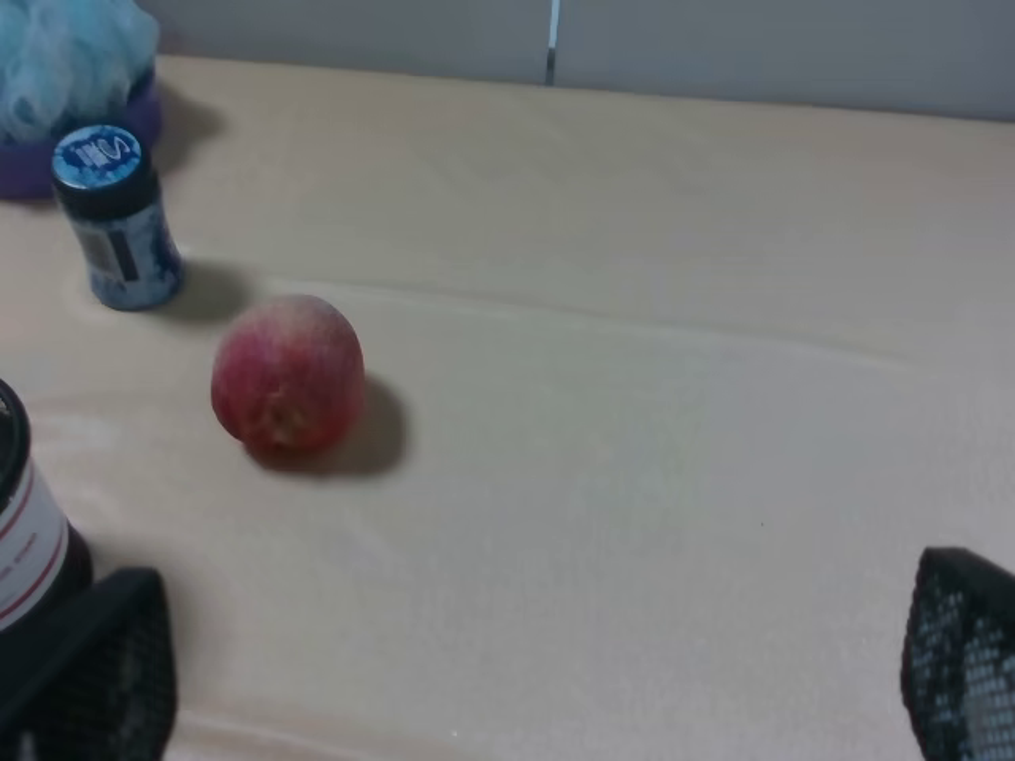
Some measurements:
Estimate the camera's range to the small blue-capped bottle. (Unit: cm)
46.1 centimeters

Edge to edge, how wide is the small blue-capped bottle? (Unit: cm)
4.3 centimeters

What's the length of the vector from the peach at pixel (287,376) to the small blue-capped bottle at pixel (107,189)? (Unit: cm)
13.5 centimeters

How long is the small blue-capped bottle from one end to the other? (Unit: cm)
9.6 centimeters

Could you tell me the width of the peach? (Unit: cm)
6.6 centimeters

